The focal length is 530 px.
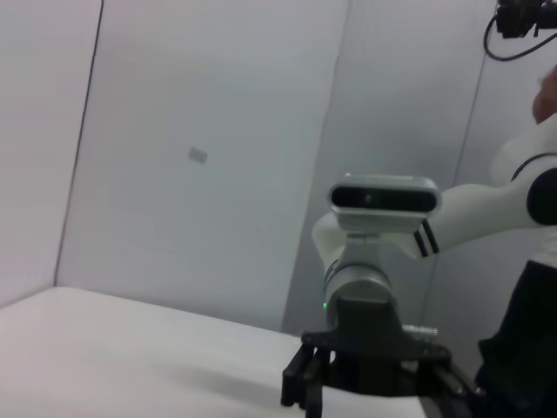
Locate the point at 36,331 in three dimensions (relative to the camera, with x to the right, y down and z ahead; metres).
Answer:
(-0.315, 0.160, 0.714)

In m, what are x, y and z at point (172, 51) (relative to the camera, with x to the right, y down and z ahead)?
(-0.151, -0.241, 0.805)

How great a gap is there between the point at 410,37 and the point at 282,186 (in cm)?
54.8

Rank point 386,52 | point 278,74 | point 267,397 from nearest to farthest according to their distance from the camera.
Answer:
point 267,397 < point 278,74 < point 386,52

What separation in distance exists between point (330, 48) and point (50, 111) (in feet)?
1.369

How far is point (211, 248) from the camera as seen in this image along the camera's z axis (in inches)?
34.82

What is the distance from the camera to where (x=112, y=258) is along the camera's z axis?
0.877m

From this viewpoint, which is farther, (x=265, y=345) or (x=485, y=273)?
(x=485, y=273)

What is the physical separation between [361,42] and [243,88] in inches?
18.18

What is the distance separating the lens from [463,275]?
1347mm

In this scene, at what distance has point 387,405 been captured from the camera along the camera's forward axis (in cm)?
68.9

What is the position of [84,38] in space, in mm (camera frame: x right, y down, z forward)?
(-263, -242, 750)

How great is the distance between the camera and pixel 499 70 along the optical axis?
1.214 metres

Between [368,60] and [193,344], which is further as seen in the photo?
[368,60]

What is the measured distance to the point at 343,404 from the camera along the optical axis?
66.5 centimetres

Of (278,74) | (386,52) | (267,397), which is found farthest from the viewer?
(386,52)

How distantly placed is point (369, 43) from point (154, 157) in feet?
1.952

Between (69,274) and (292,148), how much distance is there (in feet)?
1.380

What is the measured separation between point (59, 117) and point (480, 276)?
1.065m

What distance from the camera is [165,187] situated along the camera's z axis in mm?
855

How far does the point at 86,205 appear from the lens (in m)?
0.852

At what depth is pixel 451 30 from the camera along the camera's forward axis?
118.8 cm

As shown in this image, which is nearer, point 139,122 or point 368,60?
point 139,122
